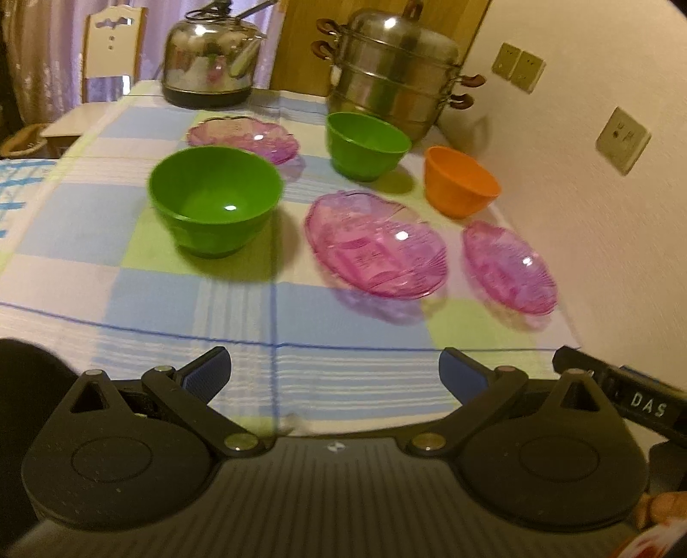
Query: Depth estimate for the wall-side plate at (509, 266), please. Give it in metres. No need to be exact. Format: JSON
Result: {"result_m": 0.46}
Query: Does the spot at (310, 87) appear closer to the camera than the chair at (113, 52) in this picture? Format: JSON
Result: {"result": true}
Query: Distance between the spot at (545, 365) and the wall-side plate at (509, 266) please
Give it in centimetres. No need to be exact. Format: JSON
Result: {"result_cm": 17}
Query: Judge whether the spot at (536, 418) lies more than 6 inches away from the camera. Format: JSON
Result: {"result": false}
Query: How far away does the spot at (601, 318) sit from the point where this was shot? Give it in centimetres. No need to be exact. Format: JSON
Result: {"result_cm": 37}
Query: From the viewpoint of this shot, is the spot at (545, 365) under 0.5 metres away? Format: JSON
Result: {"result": true}
